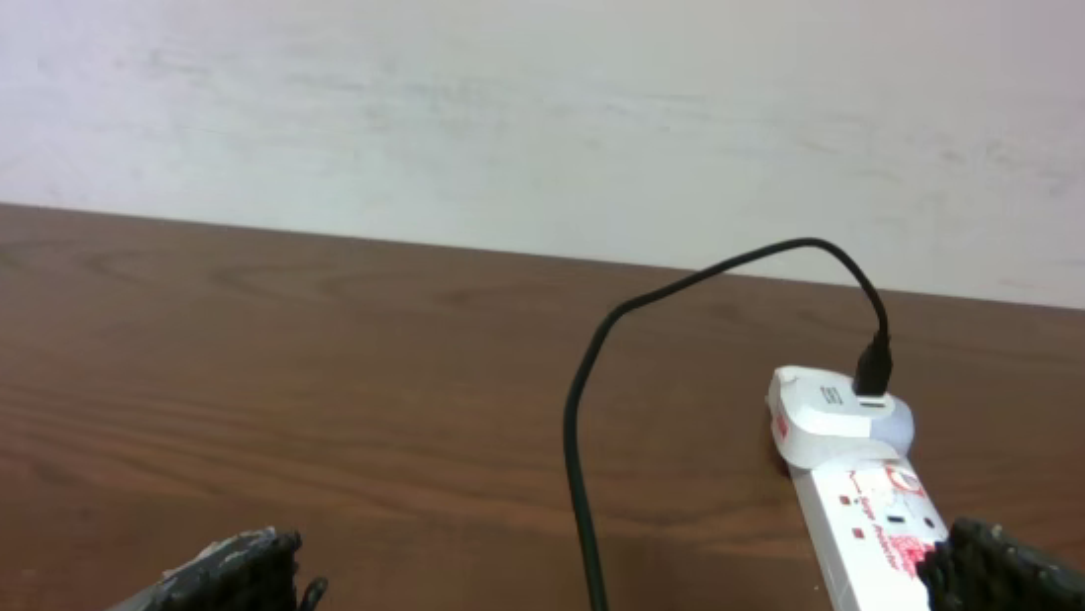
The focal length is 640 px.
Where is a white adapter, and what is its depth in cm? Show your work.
Location: (840, 434)
Opposite edges: (816, 554), (939, 517)
Size in the image = sqrt((939 - 816)^2 + (554 - 517)^2) = 128 px
Actual size ≈ 6.7 cm
Distance from the camera = focal length * actual size / size in the image = 640 * 6.7 / 128 = 33.5 cm
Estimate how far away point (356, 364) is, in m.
0.438
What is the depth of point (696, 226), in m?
0.609
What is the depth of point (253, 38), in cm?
53.4
